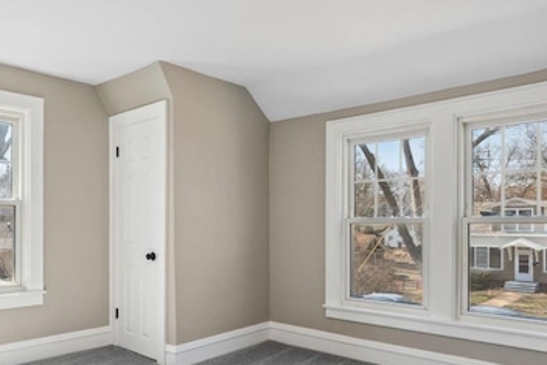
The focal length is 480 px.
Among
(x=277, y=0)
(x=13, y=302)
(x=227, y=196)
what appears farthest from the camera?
(x=227, y=196)

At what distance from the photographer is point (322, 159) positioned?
448 cm

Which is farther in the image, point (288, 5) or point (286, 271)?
point (286, 271)

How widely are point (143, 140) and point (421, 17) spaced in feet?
7.61

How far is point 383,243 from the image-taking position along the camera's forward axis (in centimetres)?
420

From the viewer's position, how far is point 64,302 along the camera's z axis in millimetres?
3934

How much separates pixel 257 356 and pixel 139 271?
1.28 m

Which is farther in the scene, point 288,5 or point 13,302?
point 13,302

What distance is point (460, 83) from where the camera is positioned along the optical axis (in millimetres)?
3772

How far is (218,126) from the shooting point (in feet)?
14.0

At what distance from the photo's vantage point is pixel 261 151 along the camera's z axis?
187 inches

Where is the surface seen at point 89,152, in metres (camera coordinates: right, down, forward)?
(-1.66, -0.26, 4.22)

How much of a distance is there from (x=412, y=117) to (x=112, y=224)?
9.01 feet

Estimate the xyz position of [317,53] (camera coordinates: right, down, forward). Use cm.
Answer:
(31, -94, 370)

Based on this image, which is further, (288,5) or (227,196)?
(227,196)

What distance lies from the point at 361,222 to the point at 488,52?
1623mm

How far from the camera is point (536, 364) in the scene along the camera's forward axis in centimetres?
333

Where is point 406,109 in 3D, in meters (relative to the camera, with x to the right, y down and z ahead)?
(1.04, -0.57, 4.01)

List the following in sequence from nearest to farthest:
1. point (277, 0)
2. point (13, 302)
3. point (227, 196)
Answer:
1. point (277, 0)
2. point (13, 302)
3. point (227, 196)

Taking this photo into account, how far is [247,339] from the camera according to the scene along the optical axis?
4.38m

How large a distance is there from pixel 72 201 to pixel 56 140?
21.0 inches

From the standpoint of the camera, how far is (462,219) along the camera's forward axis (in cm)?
375

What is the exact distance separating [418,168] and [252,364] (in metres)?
2.10
